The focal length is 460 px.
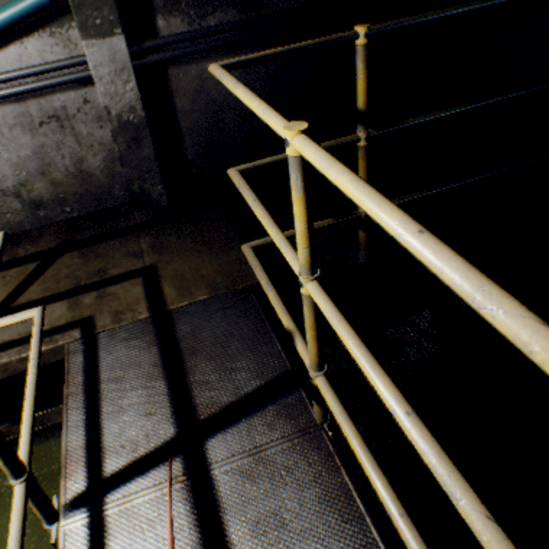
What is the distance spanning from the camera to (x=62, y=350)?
2467 millimetres

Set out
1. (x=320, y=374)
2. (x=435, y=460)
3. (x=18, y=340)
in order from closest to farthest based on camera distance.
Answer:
(x=435, y=460), (x=320, y=374), (x=18, y=340)

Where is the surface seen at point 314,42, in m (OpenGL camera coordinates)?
(0.17, 1.02, -1.95)

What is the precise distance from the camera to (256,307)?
254 cm

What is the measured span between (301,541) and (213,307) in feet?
3.98

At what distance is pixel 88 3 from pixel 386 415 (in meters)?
3.11

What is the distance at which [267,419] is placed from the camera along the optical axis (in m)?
2.02

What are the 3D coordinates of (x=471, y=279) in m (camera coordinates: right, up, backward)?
(0.28, 0.00, -0.72)

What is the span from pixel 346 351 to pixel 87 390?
1.79 m

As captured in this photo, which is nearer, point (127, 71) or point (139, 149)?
point (127, 71)

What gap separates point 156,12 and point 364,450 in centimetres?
281

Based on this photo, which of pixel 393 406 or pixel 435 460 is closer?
pixel 435 460

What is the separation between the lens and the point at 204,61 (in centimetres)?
313

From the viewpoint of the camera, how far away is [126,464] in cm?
192

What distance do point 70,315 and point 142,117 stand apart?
4.60ft

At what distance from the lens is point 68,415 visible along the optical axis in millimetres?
2113

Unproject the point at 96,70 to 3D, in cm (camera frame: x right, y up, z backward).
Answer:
(-114, 130, -271)

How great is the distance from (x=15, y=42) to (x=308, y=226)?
2518 millimetres

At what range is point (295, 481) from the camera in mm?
1821

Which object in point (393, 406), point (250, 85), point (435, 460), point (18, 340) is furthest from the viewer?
point (250, 85)

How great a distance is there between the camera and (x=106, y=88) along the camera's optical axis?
9.20 feet

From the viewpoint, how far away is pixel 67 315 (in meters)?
2.60

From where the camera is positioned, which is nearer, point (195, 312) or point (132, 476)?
point (132, 476)
